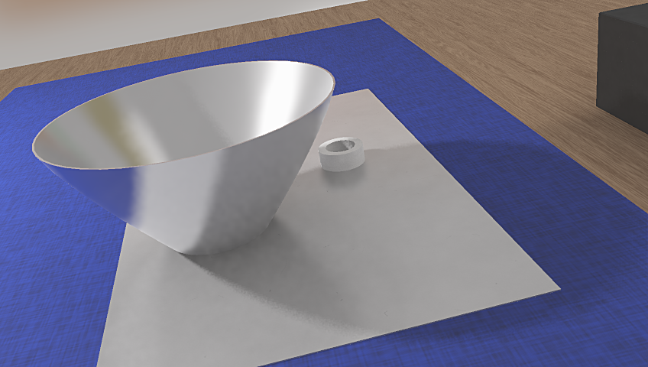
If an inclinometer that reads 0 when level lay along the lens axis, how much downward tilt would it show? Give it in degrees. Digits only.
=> 25
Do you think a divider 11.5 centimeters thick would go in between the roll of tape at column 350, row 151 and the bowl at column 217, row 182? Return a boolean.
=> false
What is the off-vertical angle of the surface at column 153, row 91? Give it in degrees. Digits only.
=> 24
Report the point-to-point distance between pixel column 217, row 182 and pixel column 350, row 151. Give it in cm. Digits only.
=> 23.3
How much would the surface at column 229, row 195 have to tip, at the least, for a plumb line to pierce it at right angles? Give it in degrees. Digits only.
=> 57
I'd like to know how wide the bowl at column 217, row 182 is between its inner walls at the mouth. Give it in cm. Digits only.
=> 25.4
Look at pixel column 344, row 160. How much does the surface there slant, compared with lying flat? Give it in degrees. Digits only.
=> 90
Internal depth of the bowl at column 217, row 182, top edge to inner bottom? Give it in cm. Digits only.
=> 11.5
